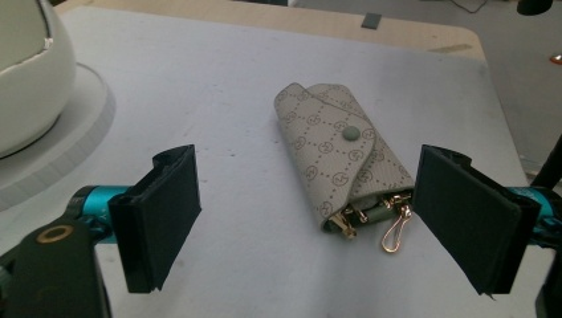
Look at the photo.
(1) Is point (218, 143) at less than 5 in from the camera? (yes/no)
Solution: no
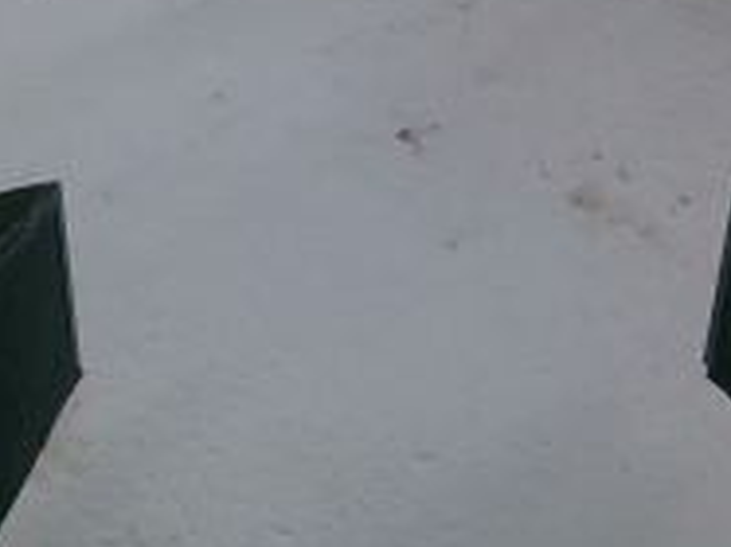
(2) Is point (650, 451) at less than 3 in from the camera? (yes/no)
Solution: no
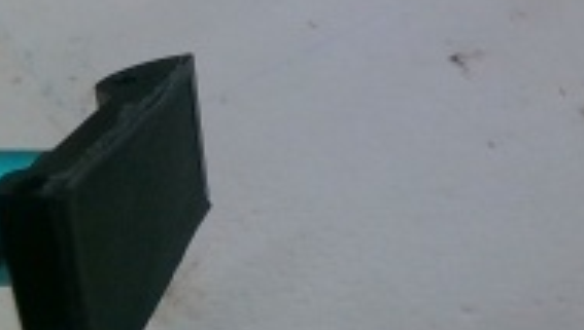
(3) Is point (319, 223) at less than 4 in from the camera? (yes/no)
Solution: no
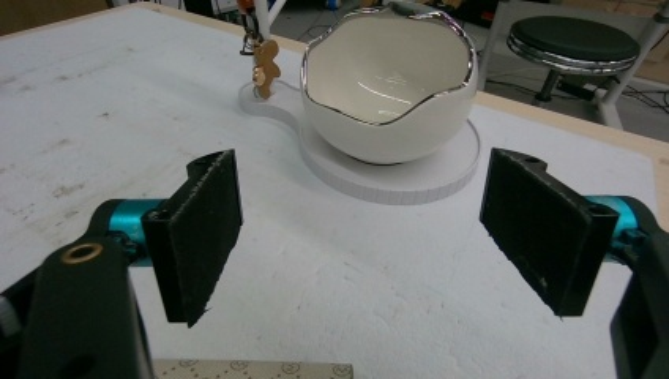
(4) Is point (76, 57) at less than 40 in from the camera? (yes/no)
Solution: yes
